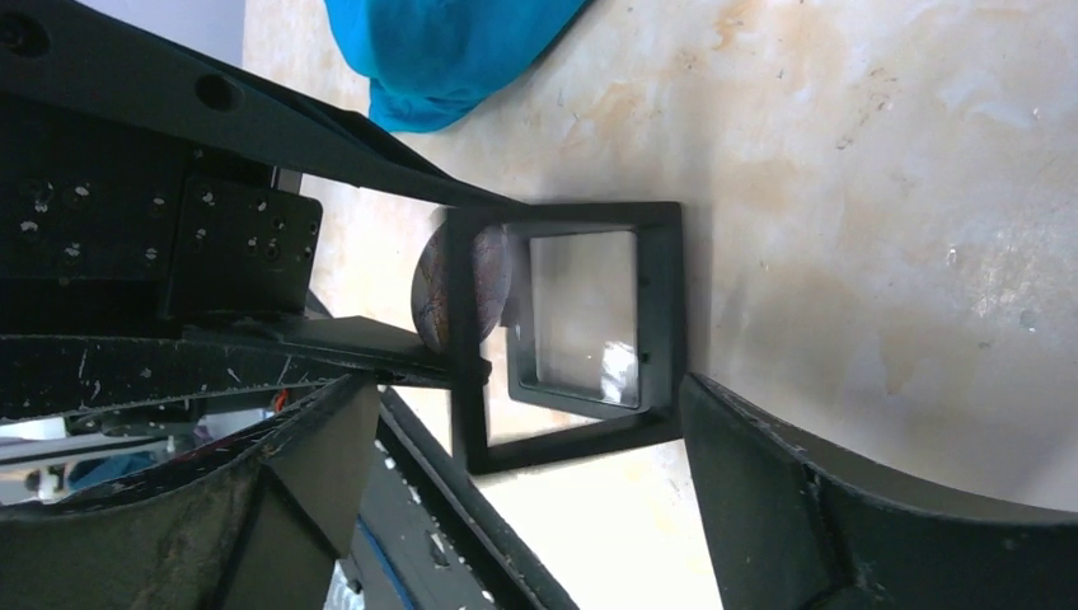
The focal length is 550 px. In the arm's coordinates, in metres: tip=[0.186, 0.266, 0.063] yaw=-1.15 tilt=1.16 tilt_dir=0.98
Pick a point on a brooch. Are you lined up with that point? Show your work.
Brooch: pixel (446, 286)
Going straight down, the gripper lands at: (630, 375)
Error right in the picture: about 0.000 m
Error up in the picture: about 0.025 m
Picture right, in the arm's axes = (cos(yaw), sin(yaw)) = (cos(-1.15), sin(-1.15)) = (0.408, -0.913)
Picture up, in the arm's axes = (-sin(yaw), cos(yaw)) = (0.913, 0.408)
Move = error right * picture right + error up * picture up = 0.000 * (0.408, -0.913) + 0.025 * (0.913, 0.408) = (0.023, 0.010) m
Goal = tip + move = (0.186, 0.266) + (0.023, 0.010) = (0.209, 0.276) m
Distance to move = sqrt(0.023^2 + 0.010^2) = 0.025 m
Lined up (within 0.02 m)? 0.025 >= 0.02, so no
